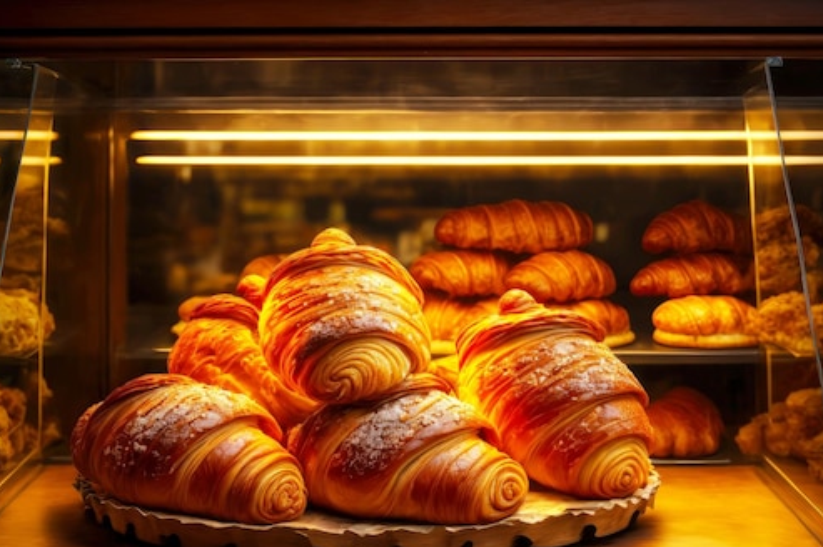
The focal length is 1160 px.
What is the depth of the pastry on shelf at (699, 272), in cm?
209.0
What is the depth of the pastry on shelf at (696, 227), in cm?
208.2
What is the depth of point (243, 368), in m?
1.929
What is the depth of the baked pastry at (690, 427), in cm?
213.7
